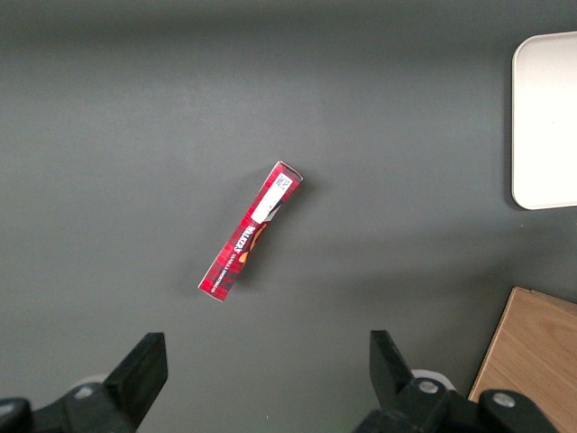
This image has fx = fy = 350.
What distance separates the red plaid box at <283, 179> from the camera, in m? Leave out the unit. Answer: 0.470
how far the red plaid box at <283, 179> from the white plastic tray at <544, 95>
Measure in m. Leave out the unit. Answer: 0.428
